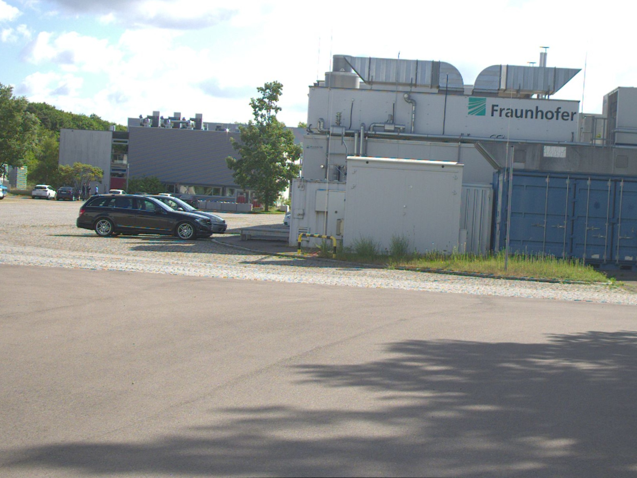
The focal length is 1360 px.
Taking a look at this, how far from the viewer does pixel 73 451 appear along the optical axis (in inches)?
300

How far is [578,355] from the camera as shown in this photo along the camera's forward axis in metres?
13.7

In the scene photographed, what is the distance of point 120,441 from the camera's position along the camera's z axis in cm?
804

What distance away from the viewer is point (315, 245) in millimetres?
40007

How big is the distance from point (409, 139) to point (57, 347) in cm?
3149

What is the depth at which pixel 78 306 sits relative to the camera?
1599cm

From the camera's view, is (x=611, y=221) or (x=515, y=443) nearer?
(x=515, y=443)

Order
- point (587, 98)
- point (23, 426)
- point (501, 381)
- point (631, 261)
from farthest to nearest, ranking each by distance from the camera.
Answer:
1. point (587, 98)
2. point (631, 261)
3. point (501, 381)
4. point (23, 426)

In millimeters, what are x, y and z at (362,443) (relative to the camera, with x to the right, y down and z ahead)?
(269, 1258, 8448)

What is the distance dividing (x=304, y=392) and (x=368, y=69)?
33959 mm

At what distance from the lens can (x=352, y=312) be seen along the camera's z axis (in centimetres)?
1699

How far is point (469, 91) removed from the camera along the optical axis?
43162 mm

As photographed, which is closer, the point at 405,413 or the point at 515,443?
the point at 515,443

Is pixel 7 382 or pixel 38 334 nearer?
pixel 7 382

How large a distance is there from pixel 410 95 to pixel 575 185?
27.2 feet

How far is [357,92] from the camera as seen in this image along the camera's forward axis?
142ft

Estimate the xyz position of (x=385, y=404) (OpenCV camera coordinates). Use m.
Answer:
(0.48, 1.19, 9.90)

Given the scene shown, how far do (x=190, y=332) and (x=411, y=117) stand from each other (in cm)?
3024

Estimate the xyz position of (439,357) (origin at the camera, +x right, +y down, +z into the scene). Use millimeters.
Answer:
(1135, 1107, 12766)

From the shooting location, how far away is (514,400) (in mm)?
10464

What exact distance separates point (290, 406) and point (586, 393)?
2.78m

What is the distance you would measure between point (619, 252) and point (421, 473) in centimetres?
2982

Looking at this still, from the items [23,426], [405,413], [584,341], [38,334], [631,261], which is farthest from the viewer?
[631,261]
